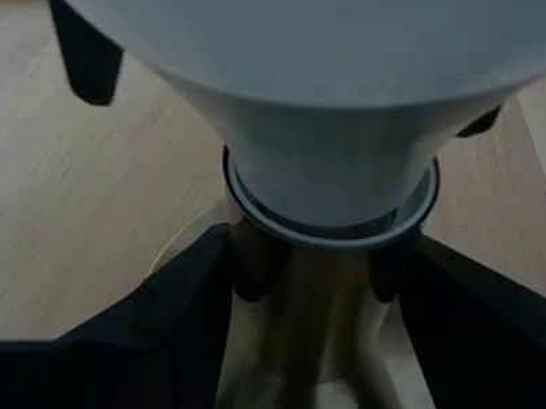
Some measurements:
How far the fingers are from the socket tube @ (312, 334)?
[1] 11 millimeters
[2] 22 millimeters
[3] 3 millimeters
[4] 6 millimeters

[2] 22 millimeters

